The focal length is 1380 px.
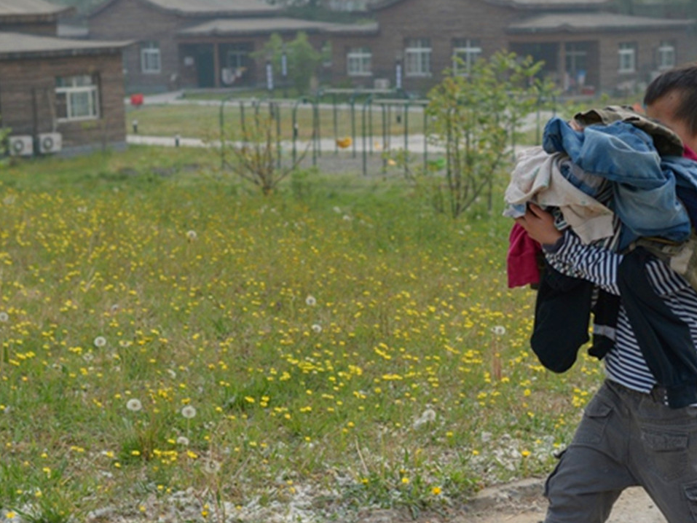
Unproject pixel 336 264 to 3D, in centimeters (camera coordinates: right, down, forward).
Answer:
(-9, 3, 1045)

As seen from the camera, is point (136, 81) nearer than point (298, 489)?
No

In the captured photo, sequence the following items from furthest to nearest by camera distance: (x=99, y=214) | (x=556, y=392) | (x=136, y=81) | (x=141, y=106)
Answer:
(x=136, y=81), (x=141, y=106), (x=99, y=214), (x=556, y=392)

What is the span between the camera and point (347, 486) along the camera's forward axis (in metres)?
5.43

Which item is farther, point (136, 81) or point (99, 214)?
point (136, 81)

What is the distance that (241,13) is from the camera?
64.5 metres

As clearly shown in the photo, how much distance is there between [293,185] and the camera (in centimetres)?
1794

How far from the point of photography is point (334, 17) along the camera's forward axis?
2965 inches

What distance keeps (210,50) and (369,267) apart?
5407 cm

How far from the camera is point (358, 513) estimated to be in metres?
5.27

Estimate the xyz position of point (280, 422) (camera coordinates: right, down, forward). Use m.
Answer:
(-0.31, 0.73, 6.29)

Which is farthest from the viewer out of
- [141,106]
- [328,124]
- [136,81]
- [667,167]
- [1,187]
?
[136,81]

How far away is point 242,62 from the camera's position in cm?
6294

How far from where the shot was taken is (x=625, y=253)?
383 centimetres

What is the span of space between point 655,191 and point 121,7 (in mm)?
61745

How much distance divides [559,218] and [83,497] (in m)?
2.30

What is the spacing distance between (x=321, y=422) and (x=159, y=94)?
5650 cm

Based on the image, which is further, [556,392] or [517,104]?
[517,104]

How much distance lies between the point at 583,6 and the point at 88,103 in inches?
1174

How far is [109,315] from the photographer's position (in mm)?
8359

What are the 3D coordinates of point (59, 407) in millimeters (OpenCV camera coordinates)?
(-1324, 672, 6397)

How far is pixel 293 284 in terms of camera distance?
9450 millimetres

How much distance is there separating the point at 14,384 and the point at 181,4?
5741 cm
